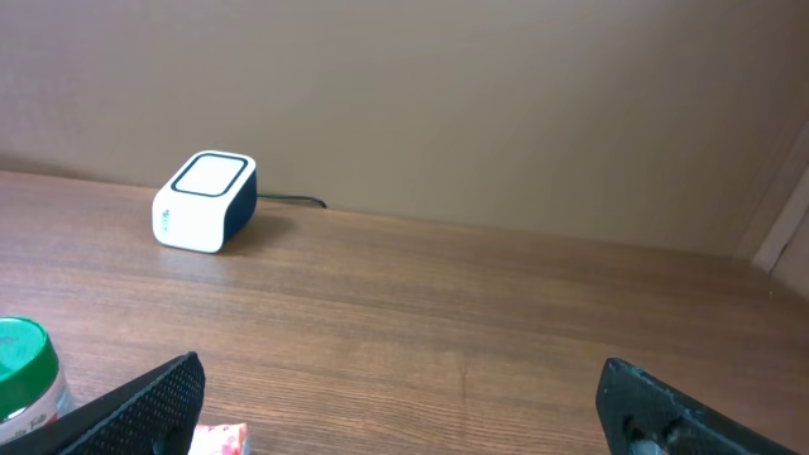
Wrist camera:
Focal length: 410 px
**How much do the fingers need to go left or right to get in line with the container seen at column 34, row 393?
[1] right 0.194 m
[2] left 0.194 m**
[2]

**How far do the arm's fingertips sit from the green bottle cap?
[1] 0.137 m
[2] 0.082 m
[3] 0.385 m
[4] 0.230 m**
[4]

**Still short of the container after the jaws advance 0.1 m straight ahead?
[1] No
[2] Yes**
[1]

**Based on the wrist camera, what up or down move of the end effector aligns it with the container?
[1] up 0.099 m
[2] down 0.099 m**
[2]

